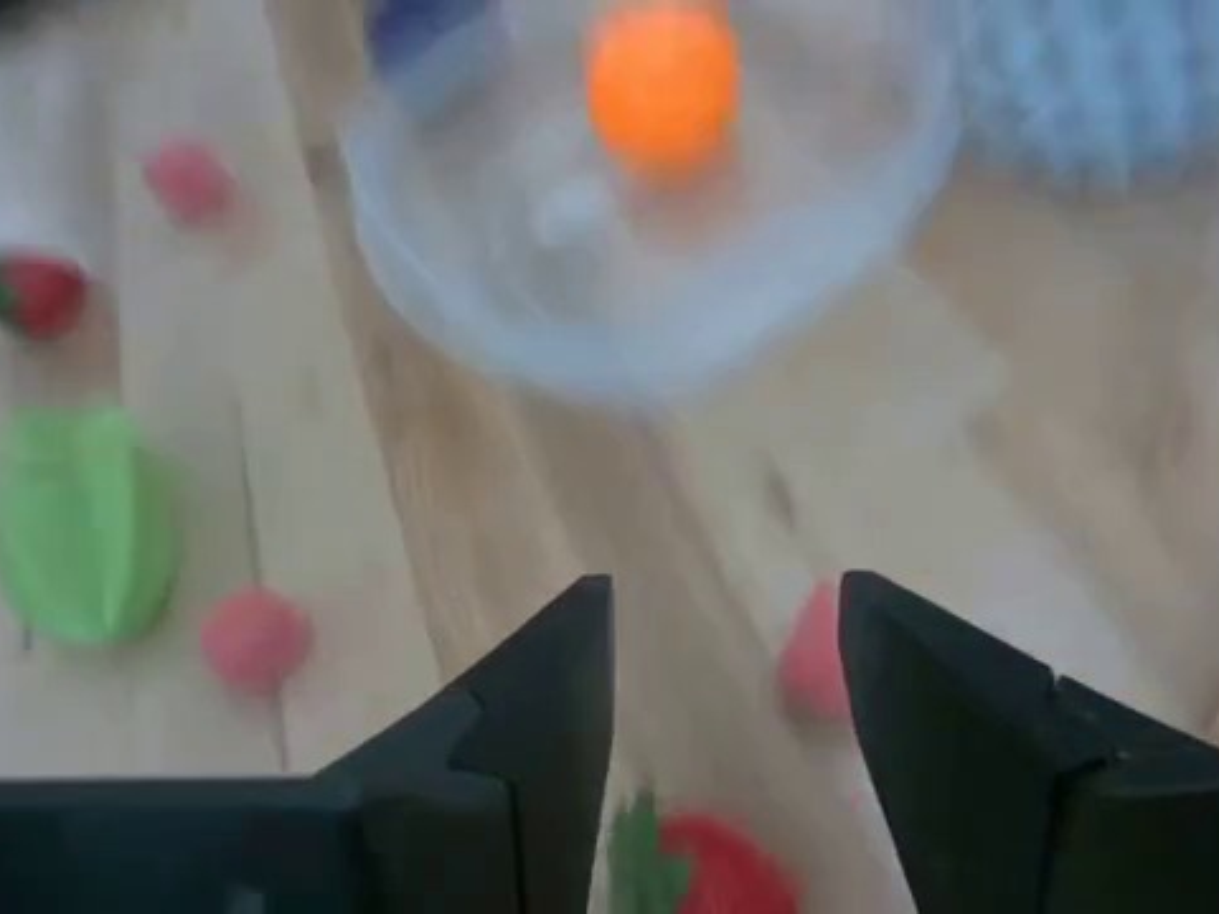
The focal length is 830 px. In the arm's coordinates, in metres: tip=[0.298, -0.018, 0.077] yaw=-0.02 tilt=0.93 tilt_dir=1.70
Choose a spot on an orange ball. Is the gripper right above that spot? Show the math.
Orange ball: pixel (661, 62)
Going straight down, the gripper lands at: (776, 759)
Offset right in the picture ≈ -0.017 m
Offset up in the picture ≈ 0.198 m
Picture right, in the arm's axes = (cos(yaw), sin(yaw)) = (cos(-0.02), sin(-0.02)) = (1.000, -0.020)
Picture up, in the arm's axes = (-sin(yaw), cos(yaw)) = (0.020, 1.000)
Move = offset right · picture right + offset up · picture up = -0.017 · (1.000, -0.020) + 0.198 · (0.020, 1.000) = (-0.013, 0.198) m
Goal = tip + move = (0.298, -0.018) + (-0.013, 0.198) = (0.285, 0.180) m
Distance to move = √((-0.013)² + 0.198²) = 0.198 m
Lined up (within 0.02 m)? 0.198 ≥ 0.02, so no
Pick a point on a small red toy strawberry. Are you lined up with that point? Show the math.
Small red toy strawberry: pixel (29, 288)
Going straight down, the gripper lands at: (776, 759)
Offset right in the picture ≈ -0.271 m
Offset up in the picture ≈ 0.180 m
Picture right, in the arm's axes = (cos(yaw), sin(yaw)) = (cos(-0.02), sin(-0.02)) = (1.000, -0.020)
Picture up, in the arm's axes = (-sin(yaw), cos(yaw)) = (0.020, 1.000)
Move = offset right · picture right + offset up · picture up = -0.271 · (1.000, -0.020) + 0.180 · (0.020, 1.000) = (-0.267, 0.185) m
Goal = tip + move = (0.298, -0.018) + (-0.267, 0.185) = (0.031, 0.167) m
Distance to move = √((-0.267)² + 0.185²) = 0.325 m
Lined up (within 0.02 m)? 0.325 ≥ 0.02, so no
